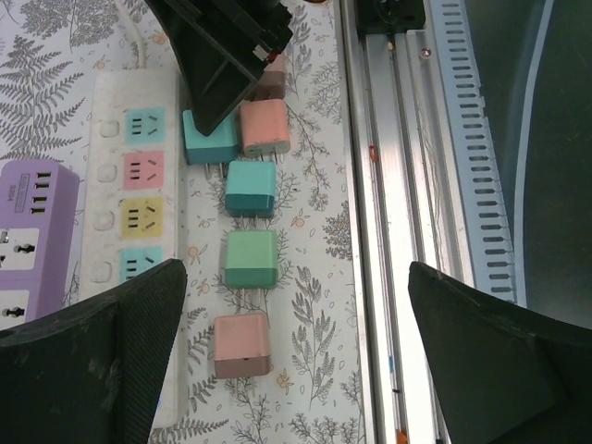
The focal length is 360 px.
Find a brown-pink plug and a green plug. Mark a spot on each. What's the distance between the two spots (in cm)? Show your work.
Brown-pink plug: at (242, 344), depth ≈ 27.1 cm
Green plug: at (252, 259), depth ≈ 28.7 cm
Gap in the image plane ≈ 6.3 cm
Depth gap = 28.7 - 27.1 = 1.6 cm
Straight-line distance = √(gap in the image plane² + depth gap²) = √(6.3² + 1.6²) = 6.5 cm
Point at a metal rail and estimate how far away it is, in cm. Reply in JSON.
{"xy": [400, 231], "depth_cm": 32.1}
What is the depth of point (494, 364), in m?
0.084
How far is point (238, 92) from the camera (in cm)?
26.4
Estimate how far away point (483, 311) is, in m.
0.091
